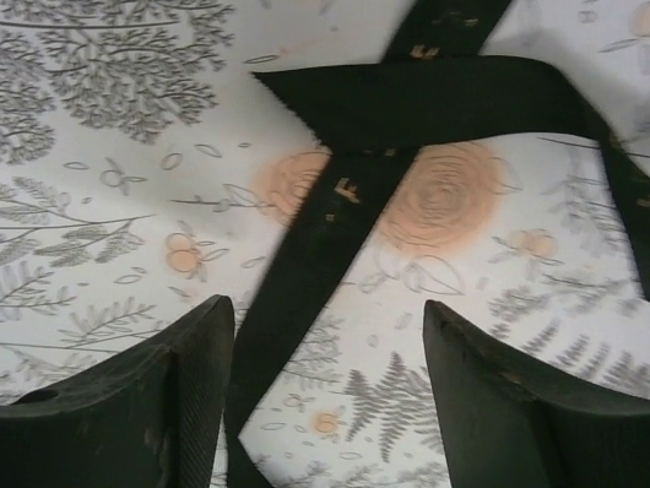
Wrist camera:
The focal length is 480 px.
Between pixel (220, 315) and pixel (335, 416), the greater distance from the camera belongs to pixel (335, 416).
Between pixel (167, 174) and pixel (356, 12), the greater distance from the camera belongs to pixel (167, 174).
Between pixel (153, 321) and pixel (443, 93), the greater distance from the camera belongs to pixel (153, 321).
As far as I can tell, pixel (4, 292) is 6.8 inches from the camera.
